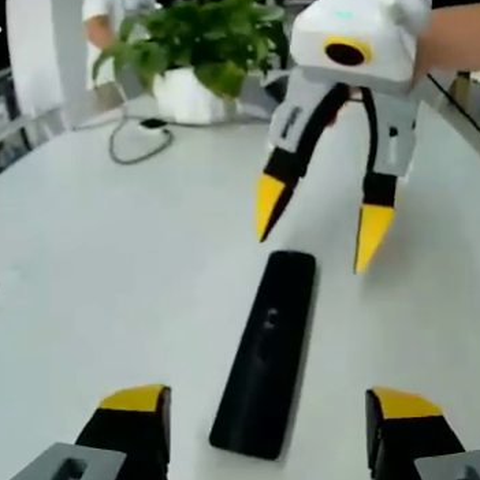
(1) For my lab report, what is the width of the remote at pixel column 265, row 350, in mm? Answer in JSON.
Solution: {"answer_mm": 39}
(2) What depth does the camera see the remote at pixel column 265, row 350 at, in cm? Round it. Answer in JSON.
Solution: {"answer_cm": 17}
